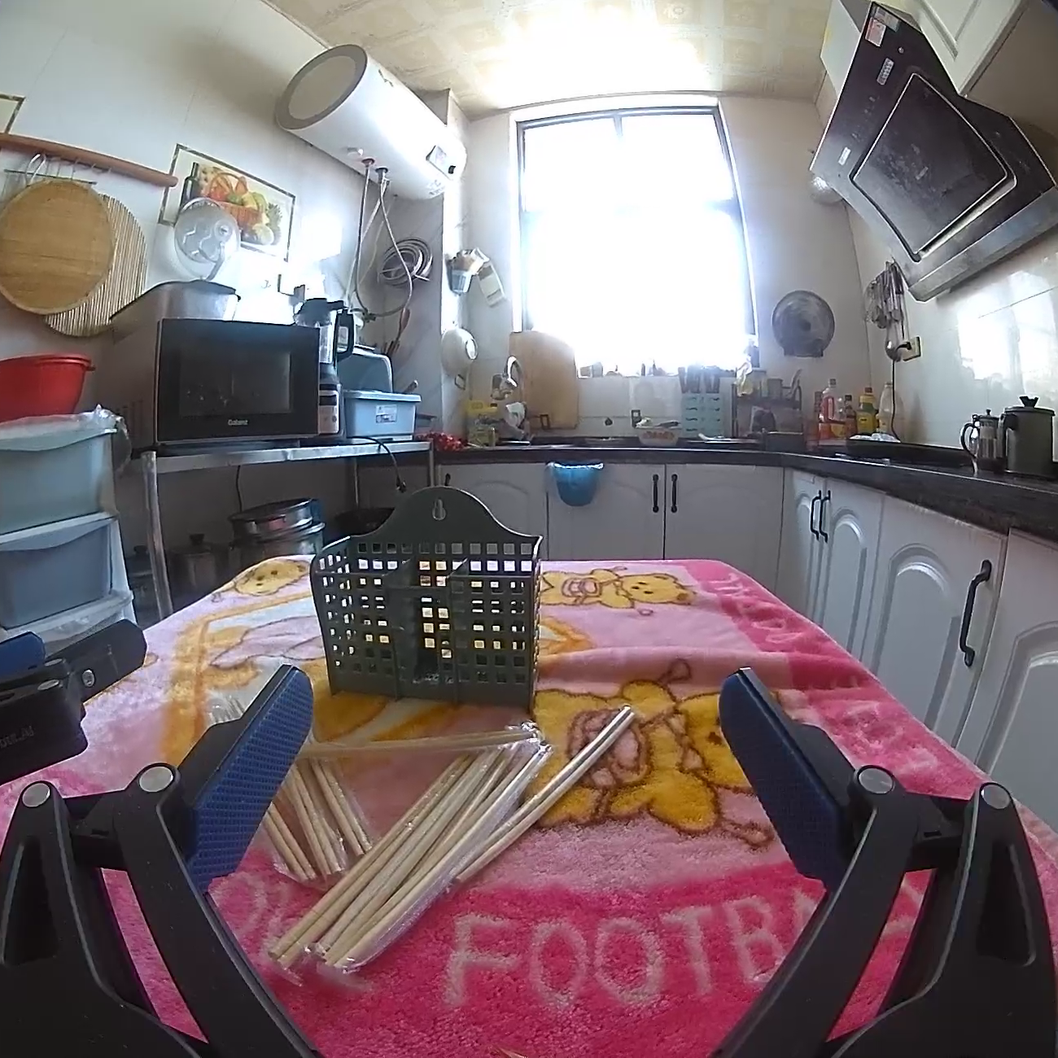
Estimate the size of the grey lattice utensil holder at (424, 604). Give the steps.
True span ≈ 17.6 cm
Edges: (419, 697), (428, 488)
Span in pixels = √((428 − 419)² + (697 − 488)²) = 209 px
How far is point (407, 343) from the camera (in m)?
2.08
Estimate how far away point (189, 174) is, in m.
0.97
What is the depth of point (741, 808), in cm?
23.5
